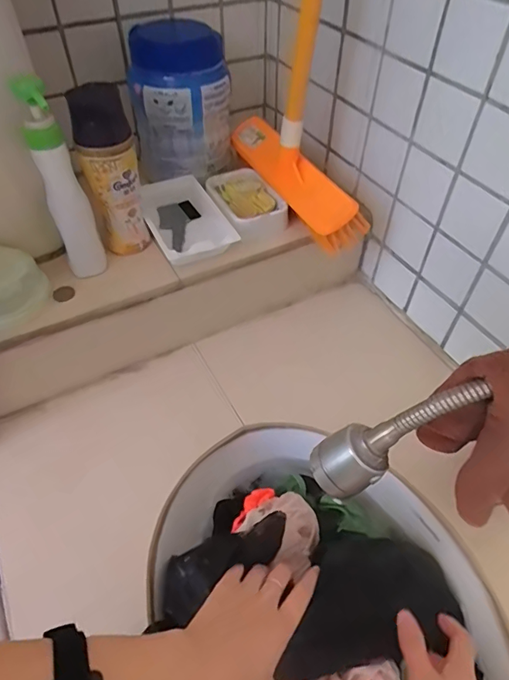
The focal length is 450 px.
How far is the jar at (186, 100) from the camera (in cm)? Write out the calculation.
Edges: (176, 19), (178, 177)
Physical size ≈ 22.8 cm
Size in the image = √((178 - 176)² + (177 - 19)²) = 158 px
Distance from the camera = focal length × physical size / size in the image = 450 × 22.8 / 158 = 64.9 cm
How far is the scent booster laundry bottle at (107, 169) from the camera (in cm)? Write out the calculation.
Edges: (93, 82), (124, 255)
Physical size ≈ 21.1 cm
Size in the image = √((124 - 93)² + (255 - 82)²) = 176 px
Distance from the camera = focal length × physical size / size in the image = 450 × 21.1 / 176 = 53.9 cm
